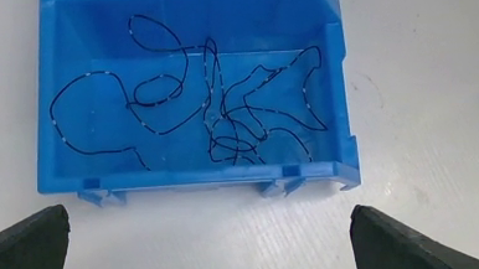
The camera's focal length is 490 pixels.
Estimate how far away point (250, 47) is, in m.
0.45
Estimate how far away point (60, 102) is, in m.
0.35
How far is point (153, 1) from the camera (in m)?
0.36
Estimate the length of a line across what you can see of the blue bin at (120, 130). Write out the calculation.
Real span ≈ 23.6 cm
Opposite edges: (39, 92), (341, 74)
Span in pixels = √((341 − 39)² + (92 − 74)²) = 303 px
